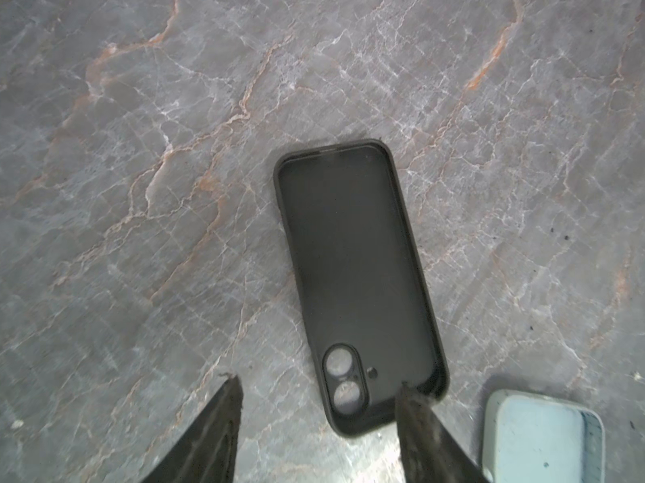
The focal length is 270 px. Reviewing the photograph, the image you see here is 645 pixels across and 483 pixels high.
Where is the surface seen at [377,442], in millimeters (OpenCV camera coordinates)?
(31, 107, 156)

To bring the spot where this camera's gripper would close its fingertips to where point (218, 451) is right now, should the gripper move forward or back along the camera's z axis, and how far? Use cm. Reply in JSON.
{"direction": "back", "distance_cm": 1.8}

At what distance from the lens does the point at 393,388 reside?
0.160 m

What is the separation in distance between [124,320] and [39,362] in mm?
41

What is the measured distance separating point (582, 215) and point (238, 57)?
256 mm

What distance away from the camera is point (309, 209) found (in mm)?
161

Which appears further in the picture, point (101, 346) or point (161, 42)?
point (161, 42)

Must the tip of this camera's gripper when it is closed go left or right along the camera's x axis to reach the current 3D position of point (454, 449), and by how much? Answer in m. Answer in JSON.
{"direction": "right", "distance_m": 0.033}

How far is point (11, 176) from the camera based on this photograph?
14.0 centimetres

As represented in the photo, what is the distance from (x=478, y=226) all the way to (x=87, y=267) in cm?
23.2

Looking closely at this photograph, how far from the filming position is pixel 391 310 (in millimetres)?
164

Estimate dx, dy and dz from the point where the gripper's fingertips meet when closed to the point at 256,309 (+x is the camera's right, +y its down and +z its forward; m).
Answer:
(-0.035, -0.014, 0.058)

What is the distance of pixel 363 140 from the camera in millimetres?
166

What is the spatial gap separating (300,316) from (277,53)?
15.5cm

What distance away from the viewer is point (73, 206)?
14.3cm

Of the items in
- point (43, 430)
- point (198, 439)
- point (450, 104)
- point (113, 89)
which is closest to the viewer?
point (198, 439)

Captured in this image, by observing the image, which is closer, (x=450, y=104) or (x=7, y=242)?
(x=7, y=242)

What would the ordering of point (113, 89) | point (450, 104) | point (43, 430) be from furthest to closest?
point (450, 104)
point (113, 89)
point (43, 430)

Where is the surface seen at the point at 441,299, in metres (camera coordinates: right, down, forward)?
(0.074, 0.034, 0.171)

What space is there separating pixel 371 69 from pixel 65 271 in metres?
0.211

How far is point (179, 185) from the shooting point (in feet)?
0.502

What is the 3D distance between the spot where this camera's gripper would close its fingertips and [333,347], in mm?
63

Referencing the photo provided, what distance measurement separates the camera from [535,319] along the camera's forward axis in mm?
179

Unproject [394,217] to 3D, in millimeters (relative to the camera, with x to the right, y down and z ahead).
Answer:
(45, -14, 168)

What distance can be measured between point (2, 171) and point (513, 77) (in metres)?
0.323

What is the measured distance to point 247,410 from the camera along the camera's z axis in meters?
0.146

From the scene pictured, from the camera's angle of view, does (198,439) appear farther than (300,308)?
No
